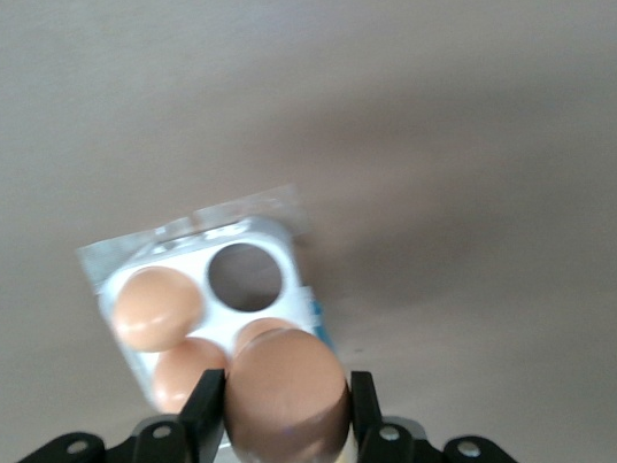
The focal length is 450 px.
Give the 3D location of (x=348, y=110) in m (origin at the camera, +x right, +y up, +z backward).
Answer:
(0.021, 0.064, -0.235)

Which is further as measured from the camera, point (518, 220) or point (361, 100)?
point (518, 220)

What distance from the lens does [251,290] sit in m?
0.260

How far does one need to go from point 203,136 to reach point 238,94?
0.029m

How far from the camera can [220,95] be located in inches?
9.10

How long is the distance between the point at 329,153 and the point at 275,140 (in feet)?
0.098

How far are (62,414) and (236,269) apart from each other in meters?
0.164

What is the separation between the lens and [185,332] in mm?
227

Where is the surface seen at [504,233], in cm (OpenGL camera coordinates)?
(11.6, -0.1, -25.9)

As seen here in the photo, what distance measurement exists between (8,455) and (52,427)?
0.040m

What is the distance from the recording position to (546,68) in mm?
229

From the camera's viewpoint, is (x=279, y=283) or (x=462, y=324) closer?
(x=279, y=283)

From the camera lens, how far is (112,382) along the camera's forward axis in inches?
11.37

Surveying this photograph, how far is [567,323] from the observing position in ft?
0.920

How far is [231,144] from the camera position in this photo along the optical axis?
23.9cm

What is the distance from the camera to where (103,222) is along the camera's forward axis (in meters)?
0.253

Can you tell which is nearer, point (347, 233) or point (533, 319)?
point (347, 233)
